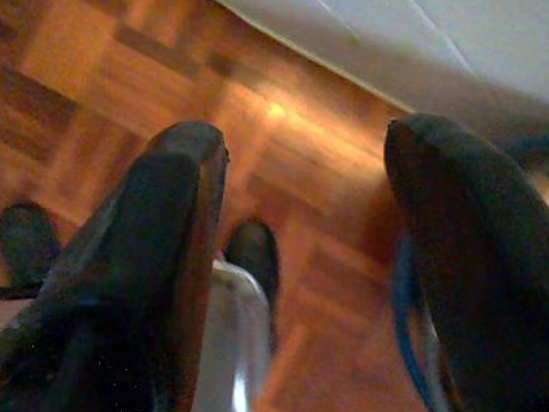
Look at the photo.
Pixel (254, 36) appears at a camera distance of 25.5 in.
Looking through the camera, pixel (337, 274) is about 26.4 in away.
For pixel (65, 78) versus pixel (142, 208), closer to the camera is pixel (142, 208).
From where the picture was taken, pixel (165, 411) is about 2.6 in away.
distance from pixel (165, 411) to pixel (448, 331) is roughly 1.7 in
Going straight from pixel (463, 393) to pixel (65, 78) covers 27.9 in.
